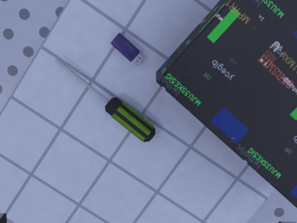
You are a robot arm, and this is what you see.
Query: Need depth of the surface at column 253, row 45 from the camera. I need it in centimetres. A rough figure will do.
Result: 22
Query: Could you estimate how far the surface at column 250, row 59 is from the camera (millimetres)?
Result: 220
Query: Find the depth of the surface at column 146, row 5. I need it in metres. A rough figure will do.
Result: 0.29
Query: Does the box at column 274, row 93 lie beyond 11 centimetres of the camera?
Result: yes
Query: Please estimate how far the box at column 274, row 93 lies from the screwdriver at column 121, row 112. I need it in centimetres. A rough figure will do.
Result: 13
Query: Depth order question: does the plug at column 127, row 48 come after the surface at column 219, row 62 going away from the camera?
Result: yes
